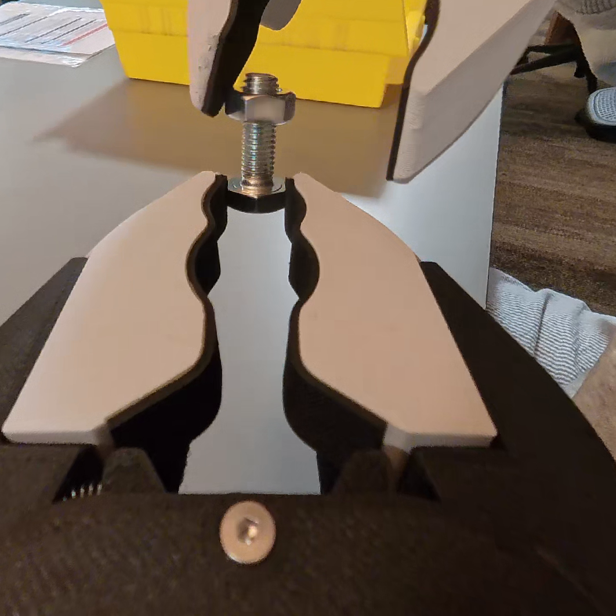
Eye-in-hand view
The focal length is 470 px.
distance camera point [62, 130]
About 14 inches.
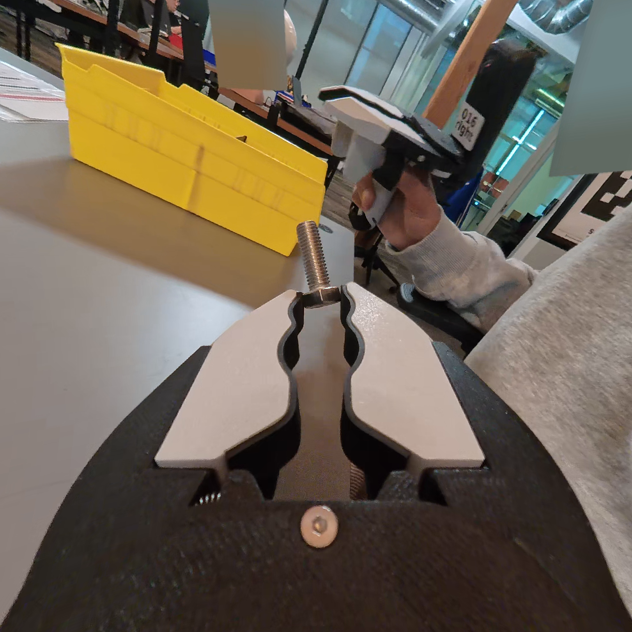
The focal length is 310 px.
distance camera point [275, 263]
About 15 inches.
